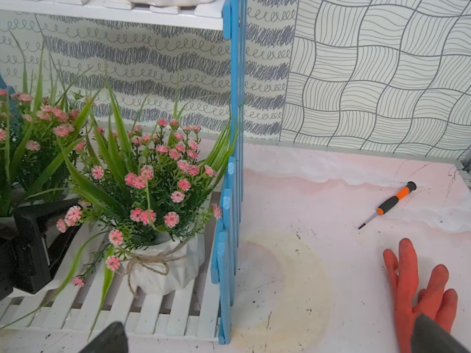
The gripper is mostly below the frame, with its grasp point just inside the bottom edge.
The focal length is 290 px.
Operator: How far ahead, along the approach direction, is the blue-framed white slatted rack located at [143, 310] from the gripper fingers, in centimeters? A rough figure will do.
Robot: ~15 cm.
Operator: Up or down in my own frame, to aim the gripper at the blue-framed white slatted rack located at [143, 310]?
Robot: Down.
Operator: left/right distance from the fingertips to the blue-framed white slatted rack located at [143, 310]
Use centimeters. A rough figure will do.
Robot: 13 cm to the left.
